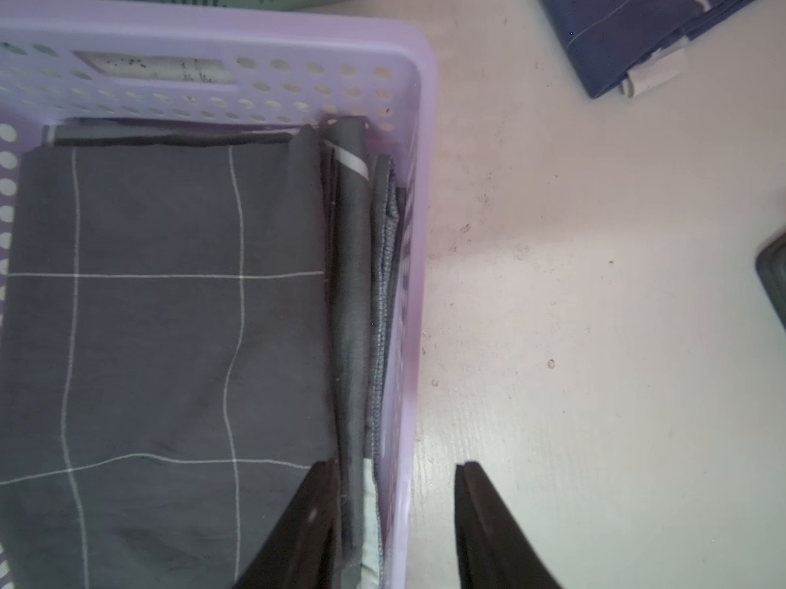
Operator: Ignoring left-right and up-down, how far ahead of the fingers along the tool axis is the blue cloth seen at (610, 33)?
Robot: 18.7 cm
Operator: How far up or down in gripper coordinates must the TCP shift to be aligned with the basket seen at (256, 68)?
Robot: 10.5 cm up
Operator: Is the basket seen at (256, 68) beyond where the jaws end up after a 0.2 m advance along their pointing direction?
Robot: no
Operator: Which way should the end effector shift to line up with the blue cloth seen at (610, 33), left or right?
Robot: right
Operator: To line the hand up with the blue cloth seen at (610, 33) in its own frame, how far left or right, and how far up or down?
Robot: 12.4 cm right and 13.1 cm up
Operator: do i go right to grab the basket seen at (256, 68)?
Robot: no
